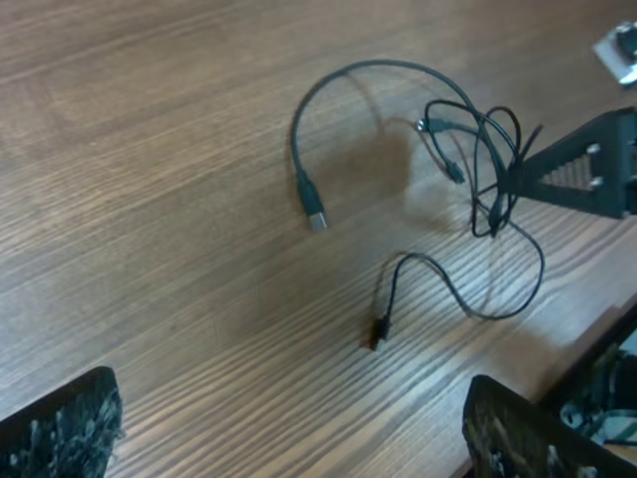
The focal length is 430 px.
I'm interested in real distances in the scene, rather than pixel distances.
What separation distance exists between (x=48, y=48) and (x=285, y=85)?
169mm

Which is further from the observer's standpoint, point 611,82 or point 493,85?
point 611,82

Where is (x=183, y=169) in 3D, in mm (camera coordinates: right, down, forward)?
(-98, -51, 309)

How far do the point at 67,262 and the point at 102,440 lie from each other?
222mm

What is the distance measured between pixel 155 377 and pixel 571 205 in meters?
0.31

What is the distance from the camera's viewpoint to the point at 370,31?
1.282 feet

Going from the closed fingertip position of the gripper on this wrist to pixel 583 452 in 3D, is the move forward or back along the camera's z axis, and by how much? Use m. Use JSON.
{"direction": "back", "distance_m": 0.032}

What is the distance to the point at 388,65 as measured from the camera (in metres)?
0.40

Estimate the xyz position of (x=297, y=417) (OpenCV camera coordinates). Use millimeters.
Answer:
(-17, 141, 338)

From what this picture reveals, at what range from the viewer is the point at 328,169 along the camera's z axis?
36.3 centimetres

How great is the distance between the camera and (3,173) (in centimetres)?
25.8

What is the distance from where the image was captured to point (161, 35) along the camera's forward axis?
30.7 cm

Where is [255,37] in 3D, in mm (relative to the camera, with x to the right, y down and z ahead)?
(-51, -160, 340)

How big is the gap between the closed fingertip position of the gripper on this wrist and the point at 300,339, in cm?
25.2

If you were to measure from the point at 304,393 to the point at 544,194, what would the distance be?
0.761 feet

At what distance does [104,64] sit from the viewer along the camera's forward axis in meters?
0.29

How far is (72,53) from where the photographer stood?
280 mm

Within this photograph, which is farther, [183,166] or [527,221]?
[527,221]

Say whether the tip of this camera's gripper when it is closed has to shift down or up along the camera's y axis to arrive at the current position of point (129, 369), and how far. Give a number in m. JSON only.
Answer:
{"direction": "down", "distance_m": 0.055}

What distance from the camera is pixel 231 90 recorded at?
329 mm

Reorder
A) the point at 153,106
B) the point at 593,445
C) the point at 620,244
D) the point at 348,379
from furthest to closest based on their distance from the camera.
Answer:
the point at 620,244
the point at 348,379
the point at 153,106
the point at 593,445

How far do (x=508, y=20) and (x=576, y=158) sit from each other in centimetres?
26.2

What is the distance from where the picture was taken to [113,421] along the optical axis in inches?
3.62

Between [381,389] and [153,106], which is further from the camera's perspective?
[381,389]

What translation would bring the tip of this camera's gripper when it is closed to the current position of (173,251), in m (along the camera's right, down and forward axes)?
(-0.098, -0.025, 0.207)

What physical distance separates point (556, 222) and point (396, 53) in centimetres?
26.2

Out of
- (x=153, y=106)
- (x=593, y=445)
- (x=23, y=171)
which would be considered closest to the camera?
(x=593, y=445)
